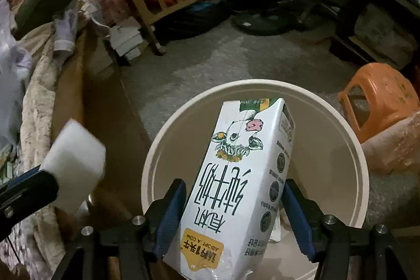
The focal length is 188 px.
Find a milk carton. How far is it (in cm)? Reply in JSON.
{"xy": [238, 187], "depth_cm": 8.8}
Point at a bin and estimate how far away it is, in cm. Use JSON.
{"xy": [355, 141], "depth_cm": 18.5}
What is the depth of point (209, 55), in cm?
84.6
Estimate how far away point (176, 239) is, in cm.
9.0
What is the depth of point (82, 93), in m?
0.217
